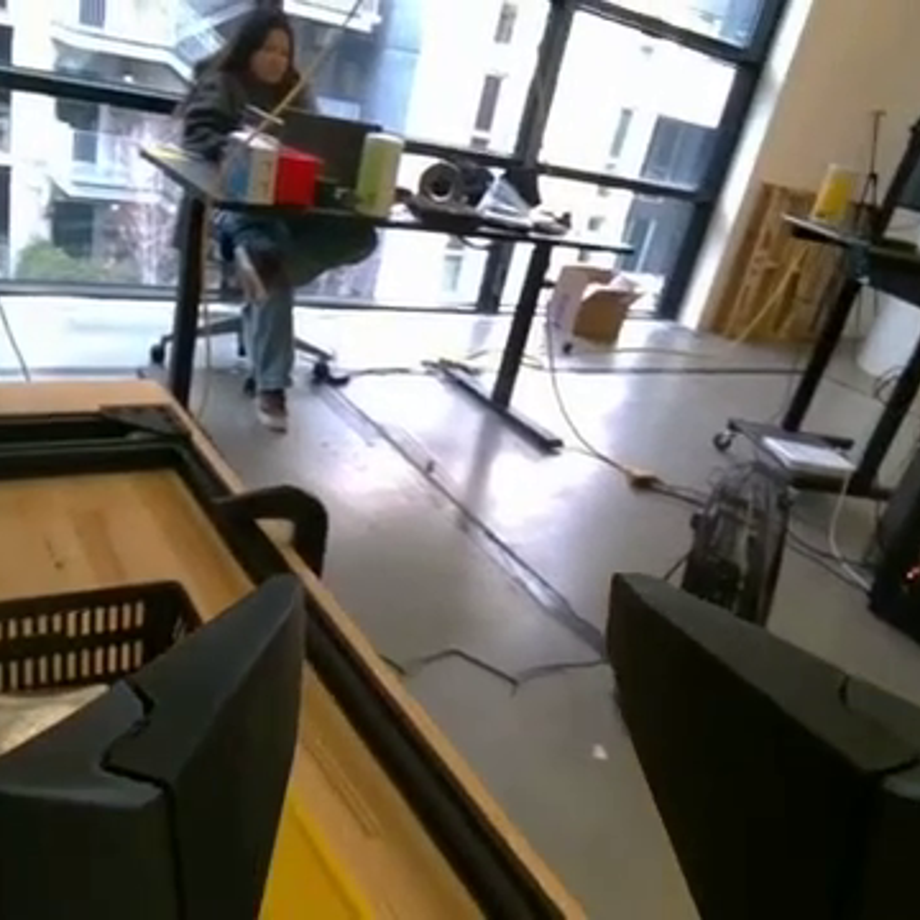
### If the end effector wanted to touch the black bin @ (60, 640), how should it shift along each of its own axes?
Go 7.1 in left, 7.0 in down and 10.3 in forward.

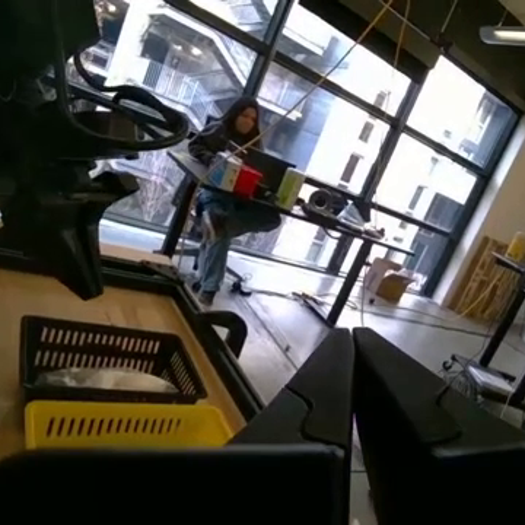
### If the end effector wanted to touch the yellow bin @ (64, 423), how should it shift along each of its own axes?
Go 7.6 in left, 7.0 in down and 7.3 in forward.

